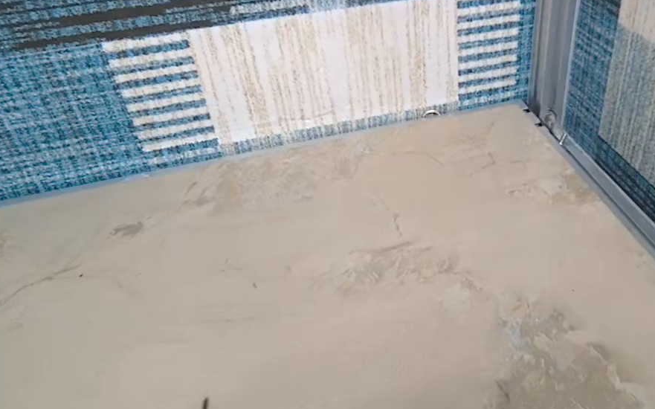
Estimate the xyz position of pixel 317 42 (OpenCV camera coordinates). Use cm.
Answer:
(-0.5, -14.8, 49.2)

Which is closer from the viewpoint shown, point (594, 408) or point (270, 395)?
point (594, 408)

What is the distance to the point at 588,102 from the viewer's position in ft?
1.558

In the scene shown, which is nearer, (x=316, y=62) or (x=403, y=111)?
(x=316, y=62)

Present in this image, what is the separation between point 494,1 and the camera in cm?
48.1

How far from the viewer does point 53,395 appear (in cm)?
33.7

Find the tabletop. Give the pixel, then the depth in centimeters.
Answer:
[337,291], 35.7 centimeters

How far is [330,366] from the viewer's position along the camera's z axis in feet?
1.025

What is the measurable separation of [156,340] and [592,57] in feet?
1.427

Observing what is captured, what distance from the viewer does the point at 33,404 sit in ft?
1.099

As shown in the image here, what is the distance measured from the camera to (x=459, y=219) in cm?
38.9

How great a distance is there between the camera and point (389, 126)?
54.6 cm

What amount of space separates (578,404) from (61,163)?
0.492m

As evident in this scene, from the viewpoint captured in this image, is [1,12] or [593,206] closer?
[593,206]

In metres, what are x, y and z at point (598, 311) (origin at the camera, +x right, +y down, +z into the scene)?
(0.177, 0.065, 0.303)

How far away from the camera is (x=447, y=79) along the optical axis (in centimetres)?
52.3

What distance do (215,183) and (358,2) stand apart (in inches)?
8.08

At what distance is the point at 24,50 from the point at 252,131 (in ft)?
0.635
